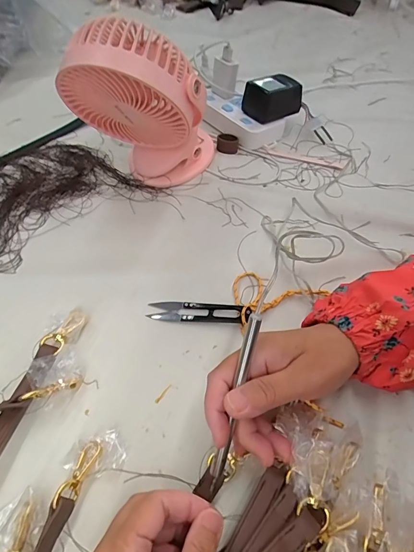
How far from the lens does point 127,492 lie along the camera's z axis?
275 millimetres

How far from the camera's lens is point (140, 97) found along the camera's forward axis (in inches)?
13.38

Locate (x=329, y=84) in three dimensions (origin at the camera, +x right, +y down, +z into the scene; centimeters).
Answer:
(21.0, -33.0, 62.1)

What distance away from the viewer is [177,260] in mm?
404

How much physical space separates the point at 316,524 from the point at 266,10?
92.7 centimetres

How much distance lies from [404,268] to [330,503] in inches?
7.58

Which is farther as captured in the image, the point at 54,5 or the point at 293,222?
the point at 54,5

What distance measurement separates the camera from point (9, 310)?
1.175ft

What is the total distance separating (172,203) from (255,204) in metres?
0.103

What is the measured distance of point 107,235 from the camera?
0.417 m

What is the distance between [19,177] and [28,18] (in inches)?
12.90

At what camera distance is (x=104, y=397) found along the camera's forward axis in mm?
317

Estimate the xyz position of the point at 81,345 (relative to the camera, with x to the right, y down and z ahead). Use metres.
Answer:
(-0.118, 0.066, 0.339)

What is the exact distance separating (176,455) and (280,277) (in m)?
0.201

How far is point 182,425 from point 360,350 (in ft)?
0.514

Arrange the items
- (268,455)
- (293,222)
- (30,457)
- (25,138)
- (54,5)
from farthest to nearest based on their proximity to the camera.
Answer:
1. (54,5)
2. (25,138)
3. (293,222)
4. (30,457)
5. (268,455)

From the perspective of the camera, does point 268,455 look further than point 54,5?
No

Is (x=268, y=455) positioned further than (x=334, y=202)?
No

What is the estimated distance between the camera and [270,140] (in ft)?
1.672

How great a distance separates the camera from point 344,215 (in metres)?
0.433

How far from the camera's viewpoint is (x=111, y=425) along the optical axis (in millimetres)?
304

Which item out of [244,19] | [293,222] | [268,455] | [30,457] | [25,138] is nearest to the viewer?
[268,455]

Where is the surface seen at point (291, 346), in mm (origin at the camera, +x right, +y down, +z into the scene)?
(60, 50, 258)
